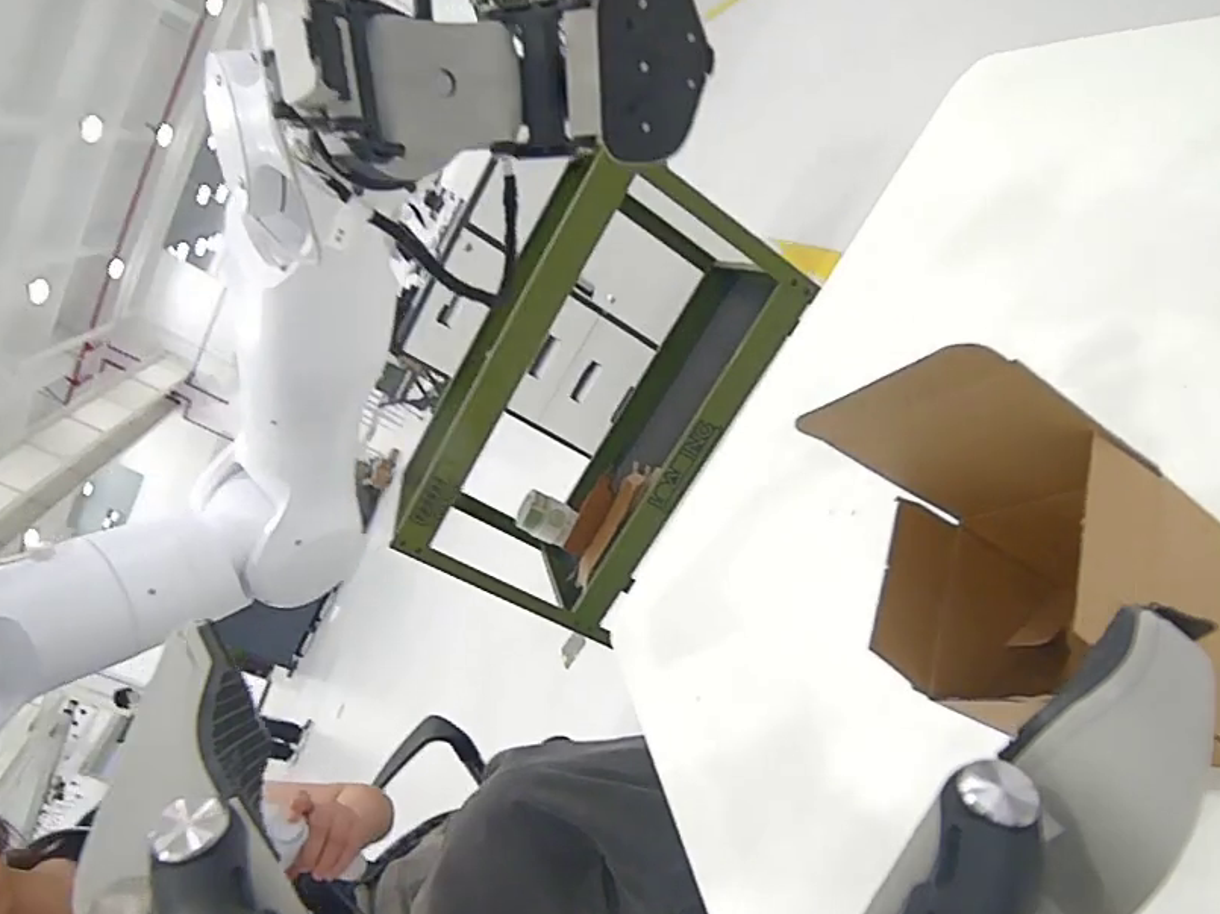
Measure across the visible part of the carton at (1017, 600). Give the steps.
True span ≈ 12.0 cm
Opposite edges: (941, 702), (1133, 448)
Apparent span = √((1133 − 941)² + (702 − 448)²) = 318 px
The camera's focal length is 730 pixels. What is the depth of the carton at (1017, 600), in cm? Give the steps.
Depth = focal length × true span / apparent span = 730 × 12.0 / 318 = 27.5 cm
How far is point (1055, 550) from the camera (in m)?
0.311
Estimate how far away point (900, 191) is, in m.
0.554
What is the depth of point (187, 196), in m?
4.987
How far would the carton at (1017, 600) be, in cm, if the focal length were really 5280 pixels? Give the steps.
Depth = focal length × true span / apparent span = 5280 × 12.0 / 318 = 199.2 cm
